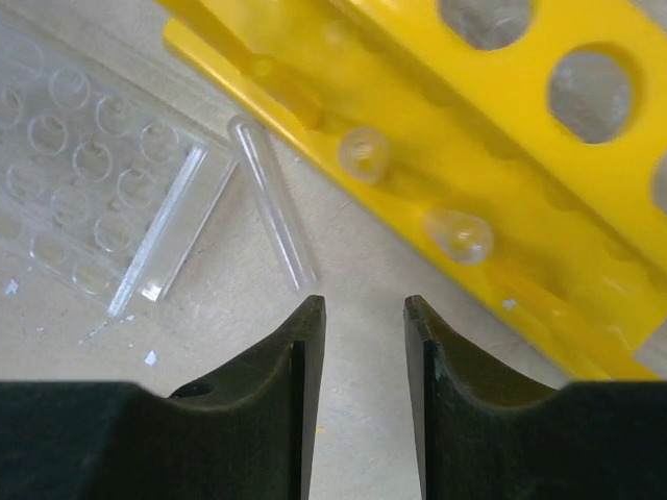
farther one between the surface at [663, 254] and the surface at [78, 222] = surface at [78, 222]
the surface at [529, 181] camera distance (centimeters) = 17.1
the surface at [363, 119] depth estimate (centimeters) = 17.5
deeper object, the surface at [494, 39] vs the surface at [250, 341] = surface at [250, 341]
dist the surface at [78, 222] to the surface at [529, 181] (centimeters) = 19.4
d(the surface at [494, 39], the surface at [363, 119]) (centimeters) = 6.4
